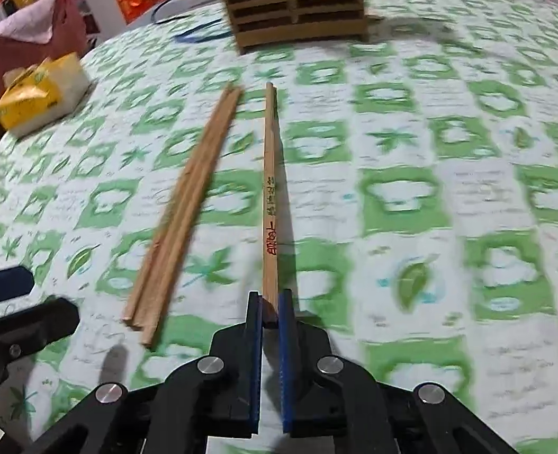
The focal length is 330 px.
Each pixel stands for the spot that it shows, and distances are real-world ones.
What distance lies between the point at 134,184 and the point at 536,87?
0.330 meters

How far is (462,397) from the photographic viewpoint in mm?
94

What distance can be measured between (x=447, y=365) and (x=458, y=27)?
356 millimetres

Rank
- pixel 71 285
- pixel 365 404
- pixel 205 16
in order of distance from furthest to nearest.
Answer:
pixel 205 16 → pixel 71 285 → pixel 365 404

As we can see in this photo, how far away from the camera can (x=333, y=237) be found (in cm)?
15.1

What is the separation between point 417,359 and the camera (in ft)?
0.355

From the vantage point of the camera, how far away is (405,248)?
0.139 meters

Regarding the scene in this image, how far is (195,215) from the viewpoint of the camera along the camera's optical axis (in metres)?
0.178

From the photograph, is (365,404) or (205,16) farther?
(205,16)

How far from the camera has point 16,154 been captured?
312 mm

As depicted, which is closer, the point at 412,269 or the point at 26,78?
the point at 412,269

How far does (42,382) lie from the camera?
125 mm

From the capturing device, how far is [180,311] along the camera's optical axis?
142 millimetres

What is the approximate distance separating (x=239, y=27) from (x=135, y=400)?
34.0cm

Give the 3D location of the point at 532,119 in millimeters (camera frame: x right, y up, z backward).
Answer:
(181, 74, -170)

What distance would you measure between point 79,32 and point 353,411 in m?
2.242

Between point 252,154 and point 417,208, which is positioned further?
point 252,154

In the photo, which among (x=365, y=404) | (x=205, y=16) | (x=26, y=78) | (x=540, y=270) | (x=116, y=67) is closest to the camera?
(x=365, y=404)

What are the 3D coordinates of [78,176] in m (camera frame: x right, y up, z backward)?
(-0.168, 0.042, -0.234)

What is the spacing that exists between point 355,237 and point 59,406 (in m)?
0.170

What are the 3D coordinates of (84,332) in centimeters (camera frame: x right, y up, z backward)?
(-10.1, -5.6, -14.3)

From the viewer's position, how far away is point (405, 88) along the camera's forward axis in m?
0.215

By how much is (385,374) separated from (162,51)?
442 millimetres
